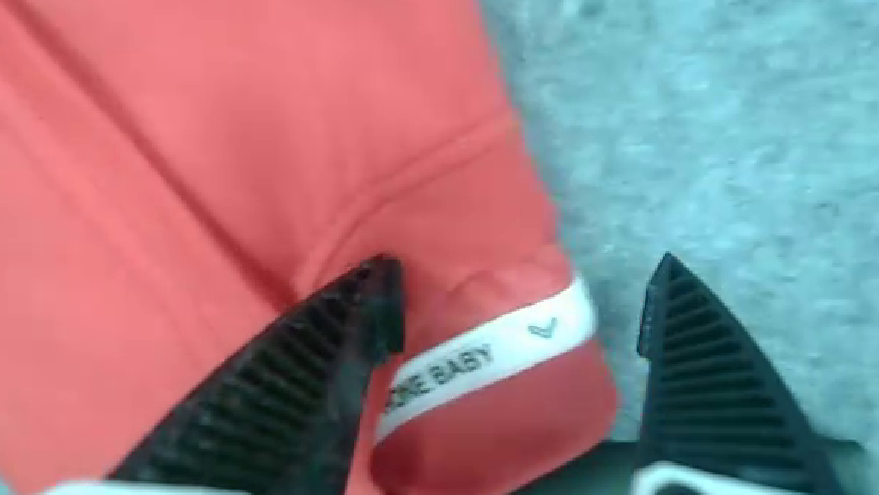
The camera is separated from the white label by 0.127 meters.
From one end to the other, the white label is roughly 0.044 meters.
